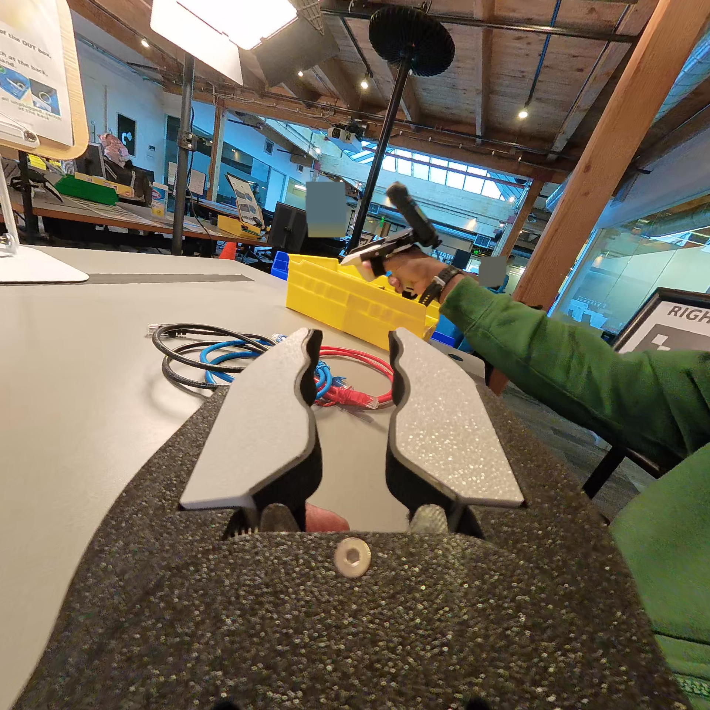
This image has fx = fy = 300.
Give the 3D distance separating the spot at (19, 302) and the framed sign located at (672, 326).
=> Straight line: 993 mm.
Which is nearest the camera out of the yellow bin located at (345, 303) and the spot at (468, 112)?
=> Closer: the yellow bin located at (345, 303)
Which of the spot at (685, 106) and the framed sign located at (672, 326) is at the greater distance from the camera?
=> It would be the spot at (685, 106).
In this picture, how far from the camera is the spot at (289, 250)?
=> 2195 mm, roughly.
